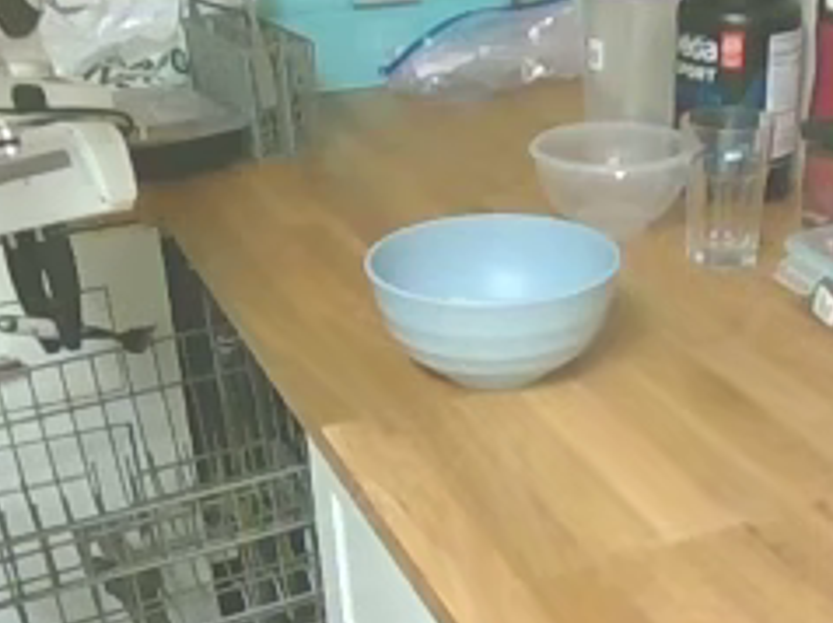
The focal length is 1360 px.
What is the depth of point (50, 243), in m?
1.102
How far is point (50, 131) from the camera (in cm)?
105.5
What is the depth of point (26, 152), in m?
1.081
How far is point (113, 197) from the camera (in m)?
1.066
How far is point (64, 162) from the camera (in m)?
1.071
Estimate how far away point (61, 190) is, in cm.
107.6
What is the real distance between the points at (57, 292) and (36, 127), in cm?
13.3
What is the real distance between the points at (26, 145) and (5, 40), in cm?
9.4
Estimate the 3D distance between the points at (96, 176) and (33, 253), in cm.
10.3
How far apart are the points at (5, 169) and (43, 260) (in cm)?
7.7
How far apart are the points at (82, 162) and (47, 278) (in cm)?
10.9
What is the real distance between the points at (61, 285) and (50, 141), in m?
0.118
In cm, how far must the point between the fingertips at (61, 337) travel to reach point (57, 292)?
4.1
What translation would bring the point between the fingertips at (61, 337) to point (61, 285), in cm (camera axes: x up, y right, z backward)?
4.1, 0.7, 1.8
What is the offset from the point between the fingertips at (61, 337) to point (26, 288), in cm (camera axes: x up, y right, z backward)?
3.9, -2.4, 1.2
